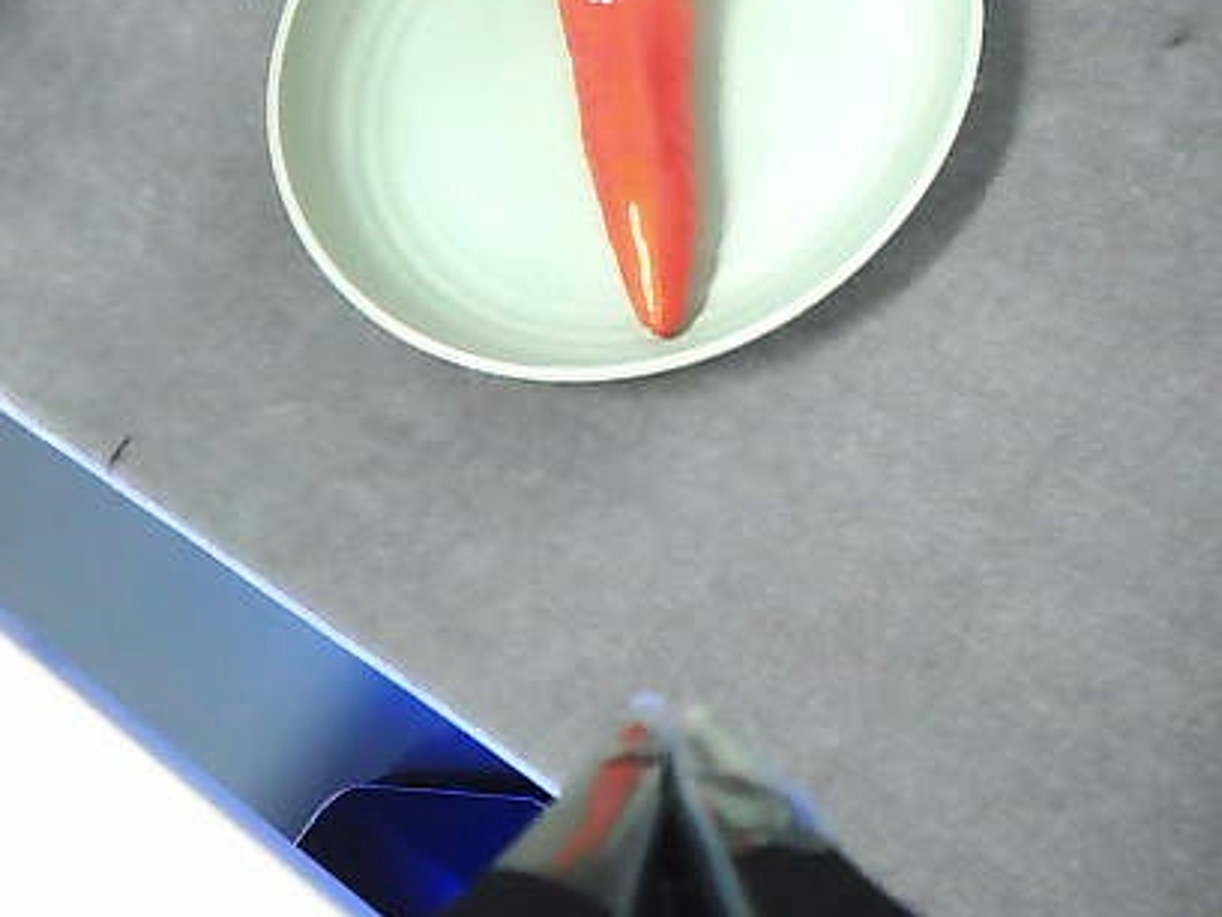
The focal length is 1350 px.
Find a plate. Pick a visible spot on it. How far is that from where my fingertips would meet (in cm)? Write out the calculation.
Where the fingertips would meet: pixel (669, 745), depth ≈ 13.4 cm
Plate: pixel (423, 130), depth ≈ 40.1 cm
Forward = object depth - fingertip depth = 40.1 - 13.4 = 26.7 cm
Right of the fingertips ≈ -7.3 cm
Down from the fingertips ≈ -13.1 cm
Straight-line distance = √(forward² + right² + down²) = √(26.7² + (-7.3)² + (-13.1)²) = 30.6 cm
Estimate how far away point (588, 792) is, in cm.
11.0
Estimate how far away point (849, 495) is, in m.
0.342
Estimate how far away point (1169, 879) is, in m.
0.301
